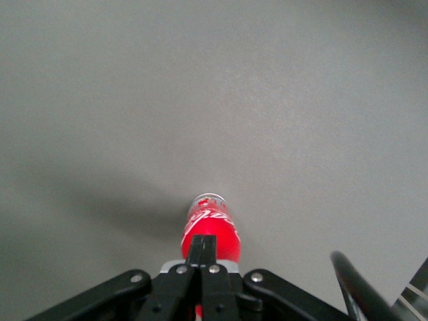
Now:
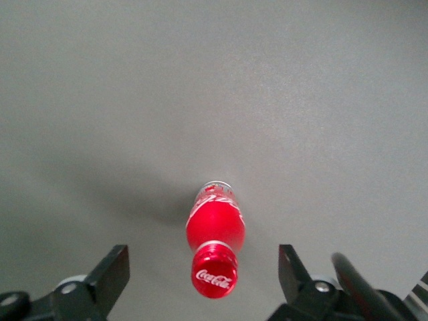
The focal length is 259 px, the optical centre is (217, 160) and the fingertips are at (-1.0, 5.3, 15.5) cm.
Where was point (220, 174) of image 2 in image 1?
[212, 186]
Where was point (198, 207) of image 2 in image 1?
[193, 224]
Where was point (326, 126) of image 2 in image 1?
[315, 137]
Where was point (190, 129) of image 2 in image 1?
[182, 141]
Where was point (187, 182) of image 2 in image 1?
[179, 194]
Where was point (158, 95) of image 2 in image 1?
[149, 107]
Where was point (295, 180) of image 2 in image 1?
[286, 191]
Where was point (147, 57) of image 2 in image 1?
[138, 69]
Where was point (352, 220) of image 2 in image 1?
[342, 228]
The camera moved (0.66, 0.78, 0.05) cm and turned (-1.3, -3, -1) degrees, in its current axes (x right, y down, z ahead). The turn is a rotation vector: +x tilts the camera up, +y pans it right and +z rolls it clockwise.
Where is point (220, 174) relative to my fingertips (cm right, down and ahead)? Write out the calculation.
Same point in image 1: (212, 186)
Lens distortion: small
Without the rotation = (212, 186) rotated by (1.3, 3, 1) degrees = (225, 180)
Parallax in y = 180 - 174 = 6 px, too small to triangulate
Estimated depth ~ 32.1 cm
Right of the camera = (x - centre x) * depth / focal length = (220 - 217) * 32.1 / 259 = 0.4 cm
Down from the camera = (y - centre y) * depth / focal length = (174 - 160) * 32.1 / 259 = 1.7 cm
From the fingertips = (right, down, depth) - fingertips = (0.4, 1.7, 32.1) - (-1.0, 5.3, 15.5) = (1.4, -3.6, 16.6) cm
Between the fingers? no
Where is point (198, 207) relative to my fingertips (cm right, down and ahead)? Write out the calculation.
Same point in image 1: (193, 224)
Lens distortion: small, but the parallax is too slight for a reliable depth
Estimated depth ~ 19.8 cm
Right of the camera = (x - centre x) * depth / focal length = (198 - 217) * 19.8 / 259 = -1.5 cm
Down from the camera = (y - centre y) * depth / focal length = (207 - 160) * 19.8 / 259 = 3.6 cm
From the fingertips = (right, down, depth) - fingertips = (-1.5, 3.6, 19.8) - (-1.0, 5.3, 15.5) = (-0.5, -1.7, 4.3) cm
Between the fingers? no
